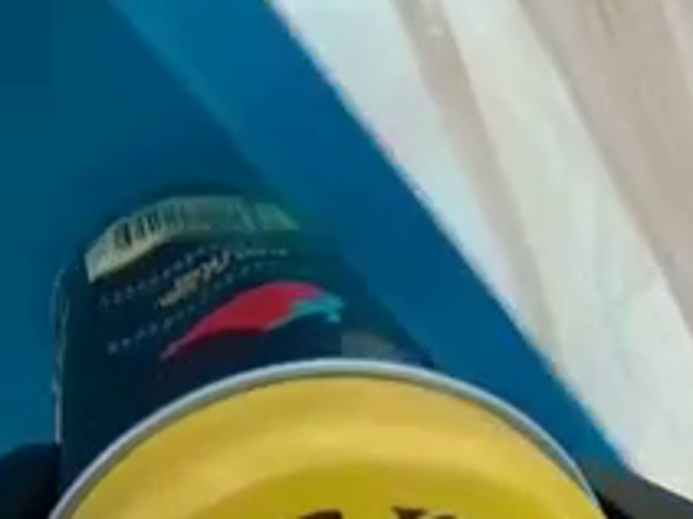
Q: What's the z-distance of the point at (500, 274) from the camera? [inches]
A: 8.1 inches.
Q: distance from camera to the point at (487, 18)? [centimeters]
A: 19.6 centimeters.
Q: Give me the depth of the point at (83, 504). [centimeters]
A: 7.2 centimeters.
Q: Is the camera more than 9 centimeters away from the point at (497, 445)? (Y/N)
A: N.
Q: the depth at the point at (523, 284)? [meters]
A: 0.208 meters.
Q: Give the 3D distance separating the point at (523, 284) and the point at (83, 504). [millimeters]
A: 146 millimeters.
